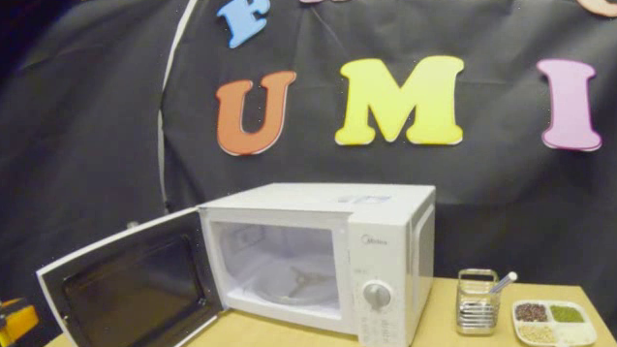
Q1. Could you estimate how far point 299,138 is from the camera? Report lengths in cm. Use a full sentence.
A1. The distance from the camera to point 299,138 is 97 centimetres.

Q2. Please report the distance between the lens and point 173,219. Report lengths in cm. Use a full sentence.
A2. Point 173,219 lies at roughly 55 centimetres from the camera.

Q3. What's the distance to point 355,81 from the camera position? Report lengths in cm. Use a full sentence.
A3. Point 355,81 appears at a camera distance of 91 centimetres.

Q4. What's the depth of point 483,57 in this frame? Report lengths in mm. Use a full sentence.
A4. The estimated depth of point 483,57 from the camera is 729 millimetres.

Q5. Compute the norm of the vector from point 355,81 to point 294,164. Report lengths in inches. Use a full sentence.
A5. Point 355,81 and point 294,164 sit about 13 inches from each other.

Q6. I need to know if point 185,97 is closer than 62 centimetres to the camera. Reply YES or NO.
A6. NO

